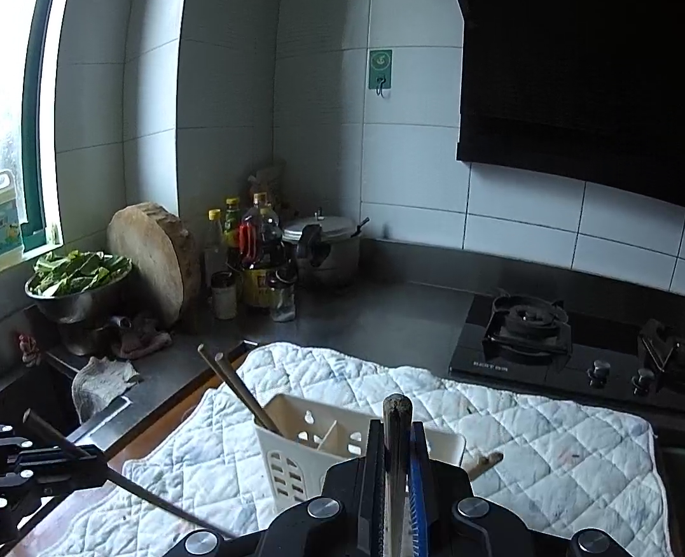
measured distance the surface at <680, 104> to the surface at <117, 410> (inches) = 56.3
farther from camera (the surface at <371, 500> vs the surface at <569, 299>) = surface at <569, 299>
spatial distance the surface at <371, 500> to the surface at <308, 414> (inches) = 12.6
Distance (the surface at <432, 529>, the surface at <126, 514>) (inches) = 19.0
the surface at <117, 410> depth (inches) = 23.5
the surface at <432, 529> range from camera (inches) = 2.7
